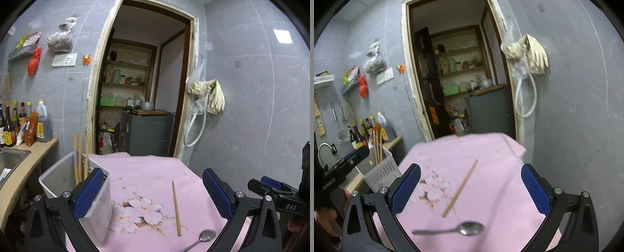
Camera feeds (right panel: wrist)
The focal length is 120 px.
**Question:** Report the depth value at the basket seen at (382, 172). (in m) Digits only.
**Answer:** 0.240

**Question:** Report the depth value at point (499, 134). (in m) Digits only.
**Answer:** 0.561

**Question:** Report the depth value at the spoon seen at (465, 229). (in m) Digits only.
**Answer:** 0.188

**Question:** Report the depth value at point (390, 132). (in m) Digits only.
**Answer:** 0.780

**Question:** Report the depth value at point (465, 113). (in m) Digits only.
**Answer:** 1.933

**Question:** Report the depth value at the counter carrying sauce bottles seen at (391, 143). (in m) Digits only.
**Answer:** 0.741

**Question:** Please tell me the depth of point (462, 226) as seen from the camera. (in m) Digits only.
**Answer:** 0.196

